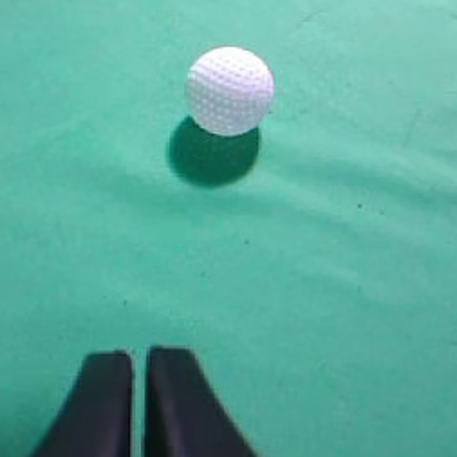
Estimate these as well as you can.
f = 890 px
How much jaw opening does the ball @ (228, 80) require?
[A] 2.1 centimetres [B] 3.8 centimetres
[B] 3.8 centimetres

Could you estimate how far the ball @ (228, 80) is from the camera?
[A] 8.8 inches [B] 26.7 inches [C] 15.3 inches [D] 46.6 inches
[C] 15.3 inches

